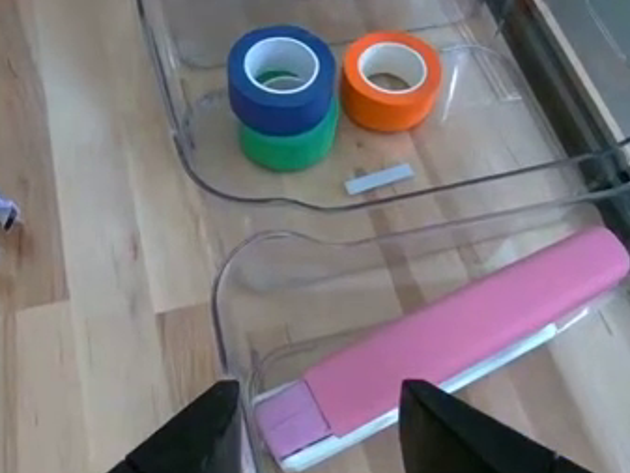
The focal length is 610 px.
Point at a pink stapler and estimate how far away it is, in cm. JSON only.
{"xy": [447, 344], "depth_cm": 25.6}
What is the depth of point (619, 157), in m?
0.361
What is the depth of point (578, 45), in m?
0.396
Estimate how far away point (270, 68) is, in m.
0.357
